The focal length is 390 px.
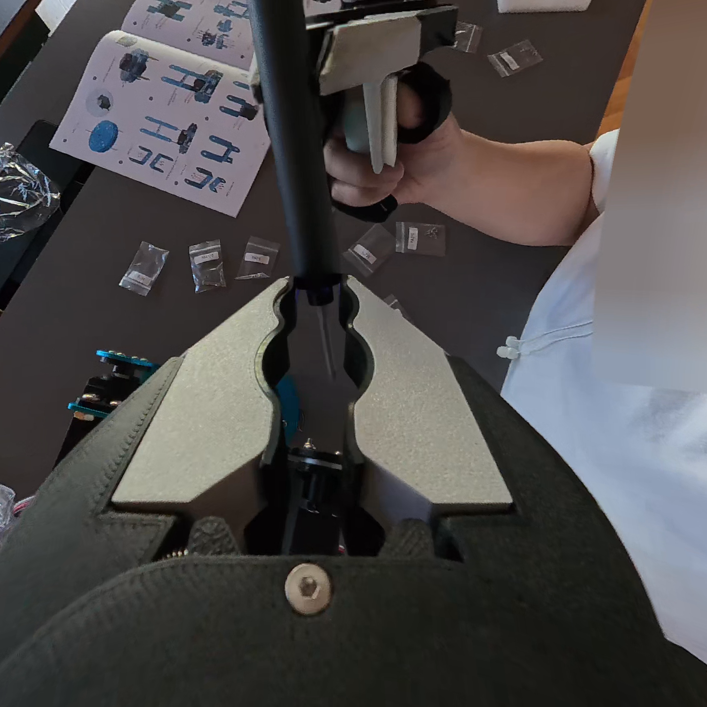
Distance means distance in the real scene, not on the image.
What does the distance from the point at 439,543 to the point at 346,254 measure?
1.404 ft

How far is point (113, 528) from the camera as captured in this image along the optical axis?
6.1cm

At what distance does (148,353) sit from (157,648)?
0.46m

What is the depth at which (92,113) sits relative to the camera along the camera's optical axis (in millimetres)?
472

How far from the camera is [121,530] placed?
0.06m

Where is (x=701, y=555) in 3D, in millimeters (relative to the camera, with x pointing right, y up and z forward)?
(200, -114, 260)

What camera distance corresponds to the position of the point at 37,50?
42.02 inches

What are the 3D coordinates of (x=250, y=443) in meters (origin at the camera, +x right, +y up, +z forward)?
(-0.020, -0.016, 0.075)

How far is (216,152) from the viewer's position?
1.552 ft

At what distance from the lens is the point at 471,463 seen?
7.4 centimetres

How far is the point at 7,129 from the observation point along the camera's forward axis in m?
0.47

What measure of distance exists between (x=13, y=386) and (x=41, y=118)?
0.36m

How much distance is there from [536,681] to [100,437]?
0.07 metres

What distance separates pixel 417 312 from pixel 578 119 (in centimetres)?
33.1

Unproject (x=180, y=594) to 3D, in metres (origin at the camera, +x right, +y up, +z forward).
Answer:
(-0.022, -0.030, 0.051)

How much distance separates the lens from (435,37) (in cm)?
15.6

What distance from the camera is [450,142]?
8.95 inches
